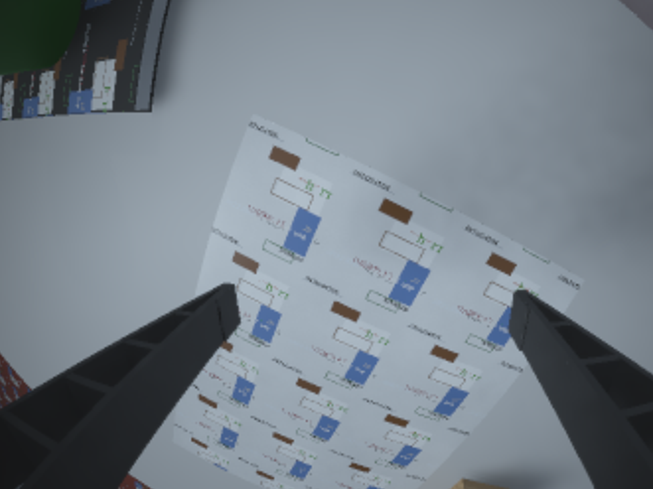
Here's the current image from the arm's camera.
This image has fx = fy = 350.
Relative to the camera, the surface at x=381, y=95 sits at a depth of 16.0 centimetres.
The book near x=109, y=22 lies at a distance from the surface at x=638, y=66 of about 31.8 centimetres.
The image puts the book near x=109, y=22 at a depth of 16.2 centimetres.
